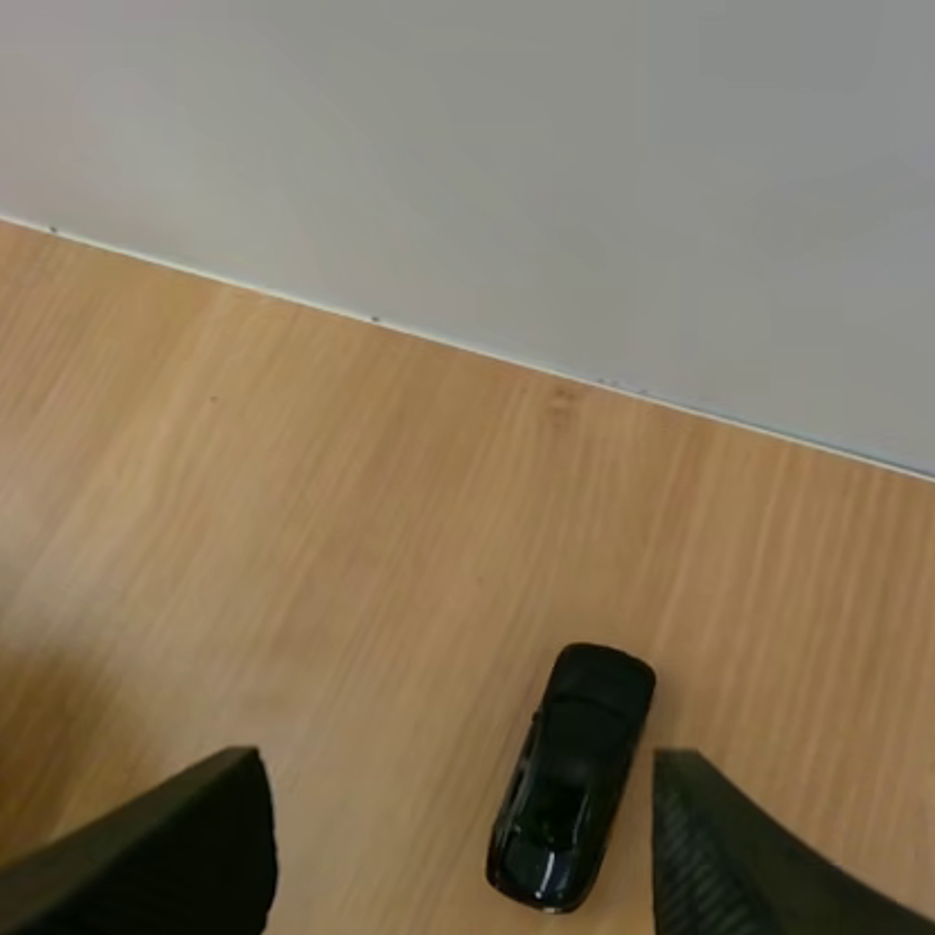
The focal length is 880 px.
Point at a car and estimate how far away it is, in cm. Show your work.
Pixel: (571, 778)
Opposite edges: (529, 904), (608, 647)
Apparent size = sqrt((608 - 529)**2 + (904 - 647)**2) = 269 px
Real size ~ 6.6 cm
Distance = focal length * real size / apparent size = 880 * 6.6 / 269 = 21.6 cm
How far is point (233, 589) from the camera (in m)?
0.263
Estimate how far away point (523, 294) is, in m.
0.248
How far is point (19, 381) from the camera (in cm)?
30.1
